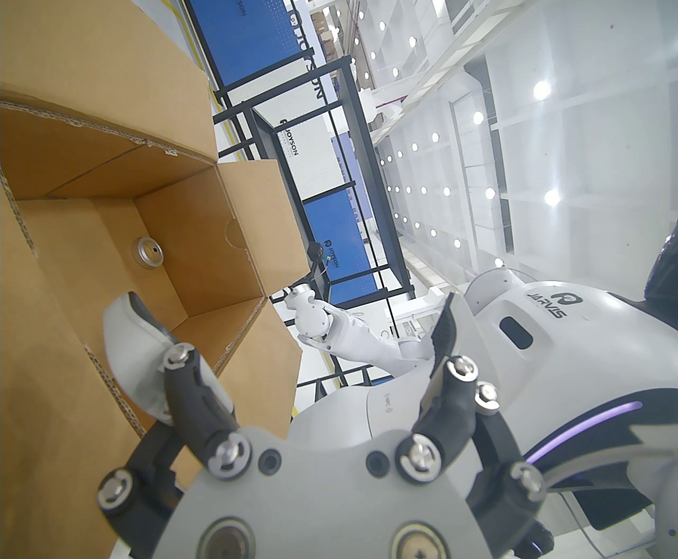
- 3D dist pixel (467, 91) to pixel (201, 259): 634 cm
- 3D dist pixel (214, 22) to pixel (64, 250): 344 cm
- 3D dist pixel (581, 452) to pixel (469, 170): 632 cm
